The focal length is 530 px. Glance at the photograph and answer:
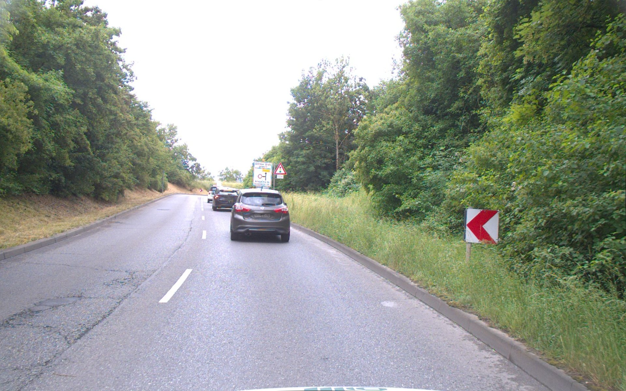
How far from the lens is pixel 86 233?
52.6 ft

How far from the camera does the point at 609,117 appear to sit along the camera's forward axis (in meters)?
5.70

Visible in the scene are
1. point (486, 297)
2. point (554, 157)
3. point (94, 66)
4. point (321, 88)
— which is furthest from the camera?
point (321, 88)

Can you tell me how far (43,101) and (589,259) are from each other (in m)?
17.9

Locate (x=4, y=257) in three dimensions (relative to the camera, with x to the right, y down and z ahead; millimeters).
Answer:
(-6114, 1217, 10273)

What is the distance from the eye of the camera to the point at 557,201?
6.24 meters

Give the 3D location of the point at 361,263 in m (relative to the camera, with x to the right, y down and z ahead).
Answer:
(0.95, 1.48, 11.52)

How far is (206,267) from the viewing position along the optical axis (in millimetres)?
10253

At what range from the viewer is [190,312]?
662 cm

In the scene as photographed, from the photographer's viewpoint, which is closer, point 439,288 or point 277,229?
point 439,288

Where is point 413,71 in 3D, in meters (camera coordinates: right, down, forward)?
(3.31, -3.98, 18.26)

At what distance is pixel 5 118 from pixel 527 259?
13.9 metres

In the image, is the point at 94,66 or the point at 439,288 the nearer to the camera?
the point at 439,288

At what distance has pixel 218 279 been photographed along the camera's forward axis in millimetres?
9011

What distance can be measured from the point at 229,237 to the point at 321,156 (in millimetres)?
38713

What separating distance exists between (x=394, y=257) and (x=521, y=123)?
3.72 m

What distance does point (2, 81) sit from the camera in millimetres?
16956

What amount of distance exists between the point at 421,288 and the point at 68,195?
2034 centimetres

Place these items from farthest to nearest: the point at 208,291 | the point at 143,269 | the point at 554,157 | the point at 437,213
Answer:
the point at 437,213
the point at 143,269
the point at 208,291
the point at 554,157

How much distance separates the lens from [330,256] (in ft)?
41.9

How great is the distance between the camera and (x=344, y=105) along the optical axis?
5771cm

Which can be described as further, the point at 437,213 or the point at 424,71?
the point at 424,71

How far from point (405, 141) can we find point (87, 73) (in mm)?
12691
